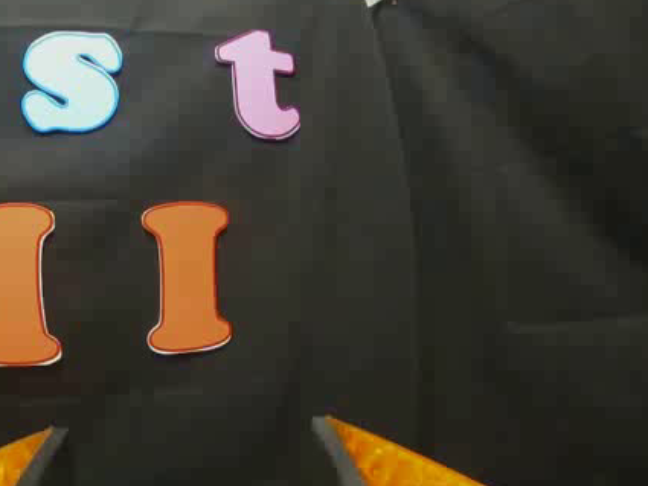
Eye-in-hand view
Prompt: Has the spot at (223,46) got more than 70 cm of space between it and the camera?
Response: Yes

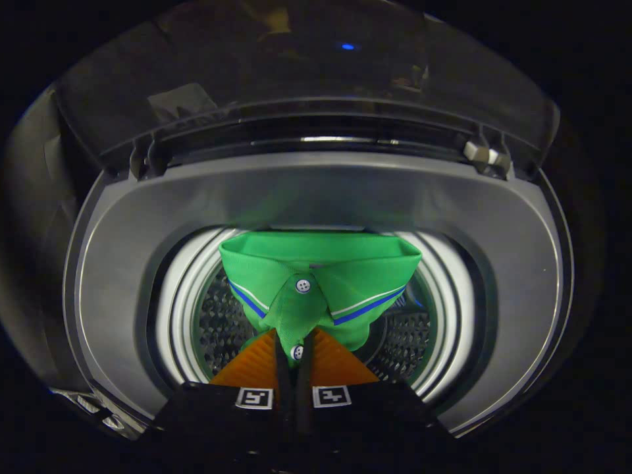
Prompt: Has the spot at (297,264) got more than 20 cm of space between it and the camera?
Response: No

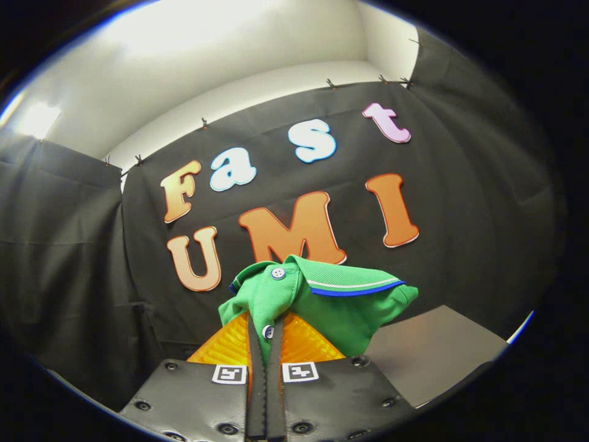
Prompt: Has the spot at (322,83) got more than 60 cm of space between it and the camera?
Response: Yes

